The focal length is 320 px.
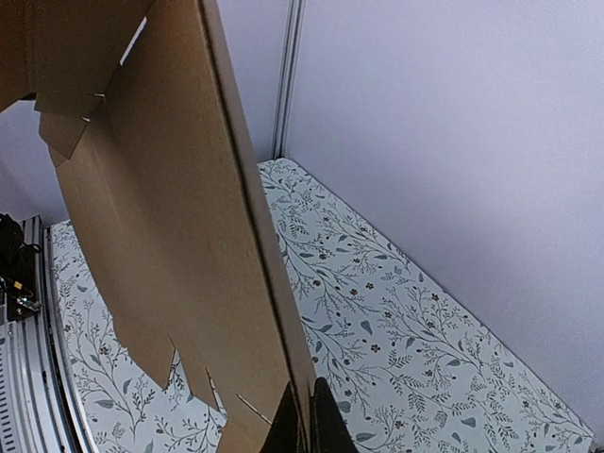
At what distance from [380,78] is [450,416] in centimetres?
66.3

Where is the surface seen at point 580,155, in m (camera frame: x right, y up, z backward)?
(0.419, 0.105, -0.352)

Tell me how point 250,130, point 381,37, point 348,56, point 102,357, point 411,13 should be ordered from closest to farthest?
1. point 102,357
2. point 411,13
3. point 381,37
4. point 348,56
5. point 250,130

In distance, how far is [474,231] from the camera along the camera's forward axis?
21.93 inches

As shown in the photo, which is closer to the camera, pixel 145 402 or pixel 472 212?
pixel 145 402

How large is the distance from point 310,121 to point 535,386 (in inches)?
33.25

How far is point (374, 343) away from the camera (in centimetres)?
53.0

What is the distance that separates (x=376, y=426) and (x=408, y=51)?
0.665 meters

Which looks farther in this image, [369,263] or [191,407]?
[369,263]

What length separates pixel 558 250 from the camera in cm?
42.1

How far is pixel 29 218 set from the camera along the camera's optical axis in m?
0.607

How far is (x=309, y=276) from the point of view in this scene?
24.82 inches

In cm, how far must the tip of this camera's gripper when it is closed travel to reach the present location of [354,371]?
44.1

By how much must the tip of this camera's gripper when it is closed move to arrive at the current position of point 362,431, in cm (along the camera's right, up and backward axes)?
(8.7, -25.5, -31.2)

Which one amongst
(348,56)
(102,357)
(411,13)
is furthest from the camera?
(348,56)

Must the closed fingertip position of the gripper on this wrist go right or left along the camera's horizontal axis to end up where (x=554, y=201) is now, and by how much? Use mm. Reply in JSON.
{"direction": "right", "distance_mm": 404}

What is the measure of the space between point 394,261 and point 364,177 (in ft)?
0.698

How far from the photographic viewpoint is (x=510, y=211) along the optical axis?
0.484 m

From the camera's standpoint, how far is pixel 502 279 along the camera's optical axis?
526mm

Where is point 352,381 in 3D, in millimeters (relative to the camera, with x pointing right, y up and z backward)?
(79, -252, -470)

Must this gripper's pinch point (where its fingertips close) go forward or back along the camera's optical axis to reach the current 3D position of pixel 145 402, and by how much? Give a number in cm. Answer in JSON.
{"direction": "forward", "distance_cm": 29.5}

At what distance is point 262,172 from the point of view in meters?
0.900

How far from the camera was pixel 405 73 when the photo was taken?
0.572 m

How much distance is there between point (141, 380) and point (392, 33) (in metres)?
0.776

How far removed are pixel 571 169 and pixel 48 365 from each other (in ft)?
2.936

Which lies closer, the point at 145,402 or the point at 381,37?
the point at 145,402

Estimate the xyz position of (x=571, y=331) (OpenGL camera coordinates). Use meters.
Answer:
(0.483, -0.193, -0.418)
